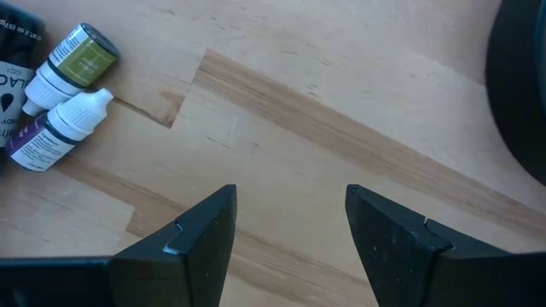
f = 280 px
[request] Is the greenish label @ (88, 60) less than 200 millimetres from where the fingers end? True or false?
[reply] True
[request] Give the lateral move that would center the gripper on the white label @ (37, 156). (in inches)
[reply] 4.4 inches left
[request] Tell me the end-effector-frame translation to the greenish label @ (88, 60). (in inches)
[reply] 3.5 inches left / 2.0 inches up / 1.2 inches forward
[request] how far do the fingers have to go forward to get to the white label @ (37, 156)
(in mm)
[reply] Around 16 millimetres
